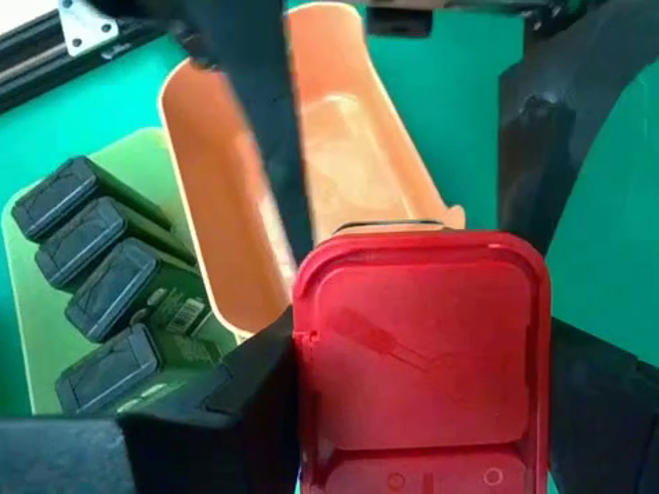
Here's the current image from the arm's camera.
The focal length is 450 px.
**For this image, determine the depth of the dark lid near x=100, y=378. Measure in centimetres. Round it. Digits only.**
23

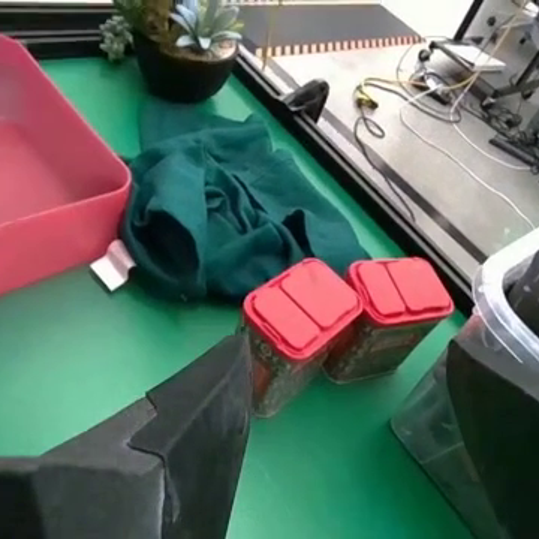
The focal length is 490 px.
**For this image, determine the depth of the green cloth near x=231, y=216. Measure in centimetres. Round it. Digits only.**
37

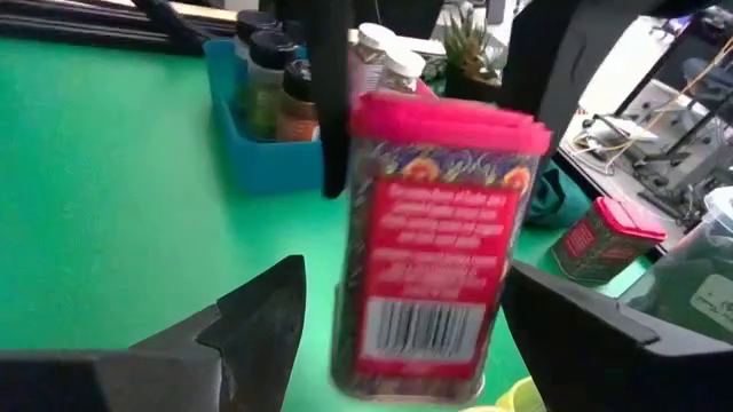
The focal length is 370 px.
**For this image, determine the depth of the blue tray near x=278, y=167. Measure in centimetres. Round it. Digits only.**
33

